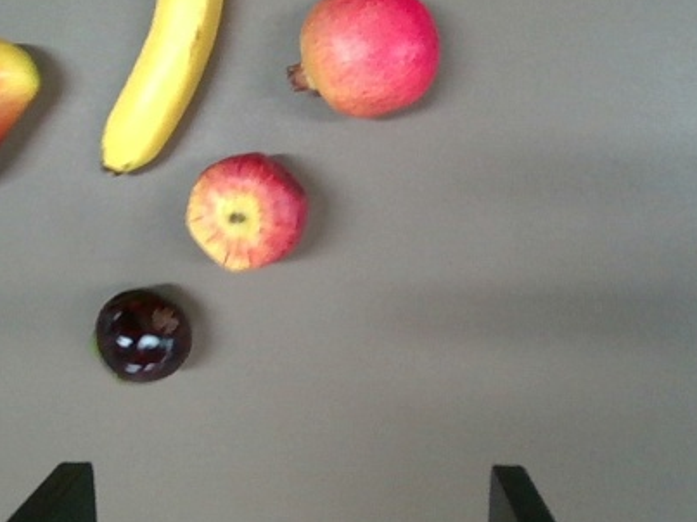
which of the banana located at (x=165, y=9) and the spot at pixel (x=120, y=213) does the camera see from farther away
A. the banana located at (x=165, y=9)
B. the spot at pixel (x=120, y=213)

B. the spot at pixel (x=120, y=213)

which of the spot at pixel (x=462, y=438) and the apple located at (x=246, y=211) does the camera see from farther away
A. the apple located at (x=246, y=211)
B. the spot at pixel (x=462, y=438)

B. the spot at pixel (x=462, y=438)

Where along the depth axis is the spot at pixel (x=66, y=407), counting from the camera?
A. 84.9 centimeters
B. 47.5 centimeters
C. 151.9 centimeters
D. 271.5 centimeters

B. 47.5 centimeters

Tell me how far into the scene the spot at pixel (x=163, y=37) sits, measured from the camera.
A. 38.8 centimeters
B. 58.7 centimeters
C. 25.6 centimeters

A. 38.8 centimeters

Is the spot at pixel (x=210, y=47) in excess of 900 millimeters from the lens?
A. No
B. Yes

A. No

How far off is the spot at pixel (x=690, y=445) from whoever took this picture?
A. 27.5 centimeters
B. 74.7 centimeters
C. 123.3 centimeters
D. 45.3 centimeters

D. 45.3 centimeters

